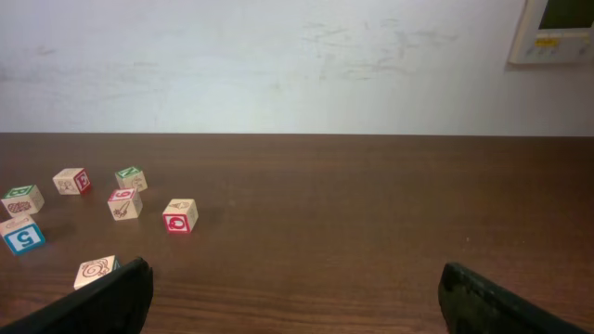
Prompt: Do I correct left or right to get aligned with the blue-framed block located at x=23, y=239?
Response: left

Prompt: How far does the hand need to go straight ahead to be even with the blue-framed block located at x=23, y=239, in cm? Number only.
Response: 20.5

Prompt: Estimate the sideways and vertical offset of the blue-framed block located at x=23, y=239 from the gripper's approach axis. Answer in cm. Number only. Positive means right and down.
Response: [-31.5, 15.0]

